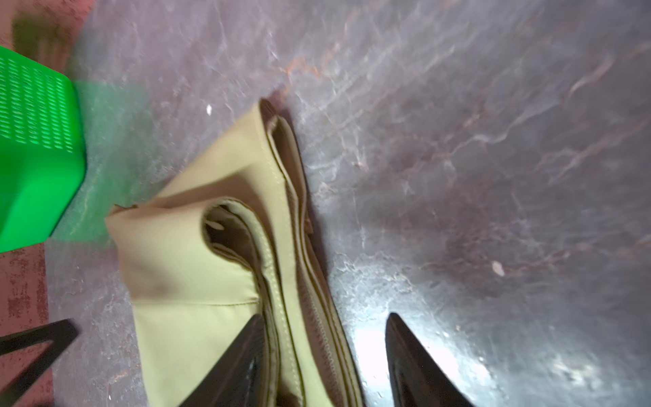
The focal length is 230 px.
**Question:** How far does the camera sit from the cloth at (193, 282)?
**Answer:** 6.3in

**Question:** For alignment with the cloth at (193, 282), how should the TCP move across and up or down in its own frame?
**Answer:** 3.5in to the left, 1.4in down

